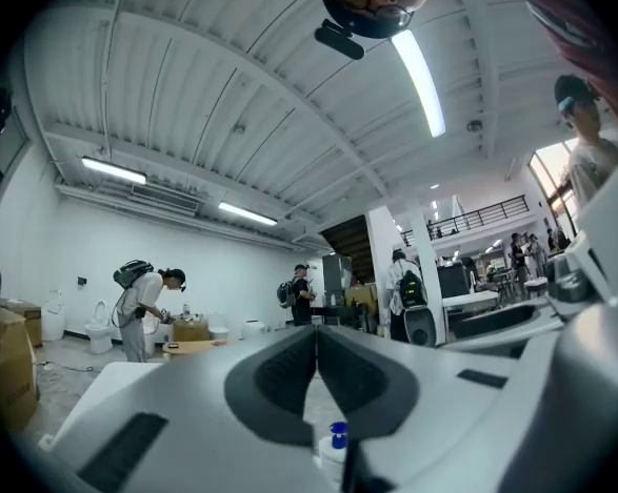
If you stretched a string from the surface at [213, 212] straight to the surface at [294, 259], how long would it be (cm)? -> 262.4 centimetres
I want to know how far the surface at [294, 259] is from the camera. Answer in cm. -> 488.4 centimetres
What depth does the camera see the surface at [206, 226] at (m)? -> 2.936 metres
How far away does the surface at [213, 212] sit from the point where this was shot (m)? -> 3.206 metres
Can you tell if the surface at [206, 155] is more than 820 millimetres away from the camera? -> yes
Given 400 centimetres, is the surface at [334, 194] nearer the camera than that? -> yes
